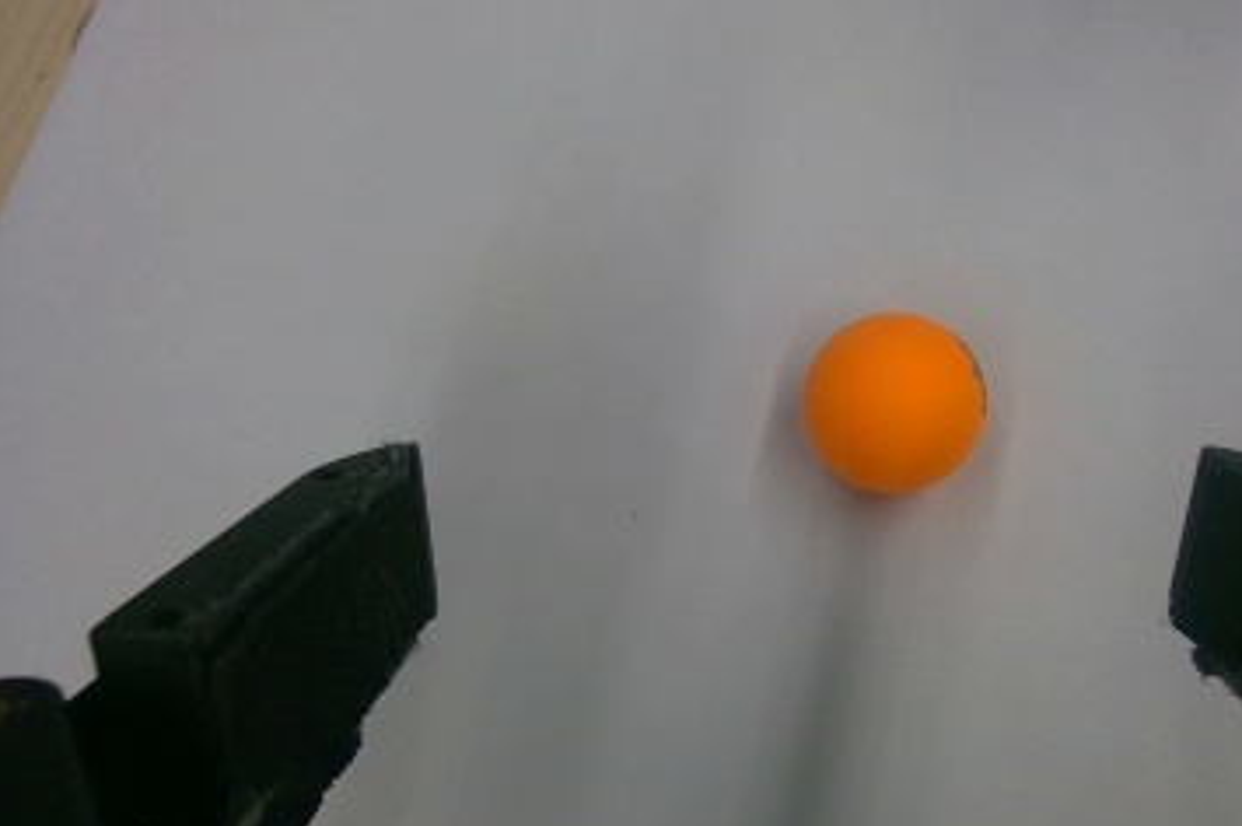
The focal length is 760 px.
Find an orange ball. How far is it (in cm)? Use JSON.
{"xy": [897, 390], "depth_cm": 15.8}
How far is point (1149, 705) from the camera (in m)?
0.171
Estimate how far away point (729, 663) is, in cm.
18.7
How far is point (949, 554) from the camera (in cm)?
18.5
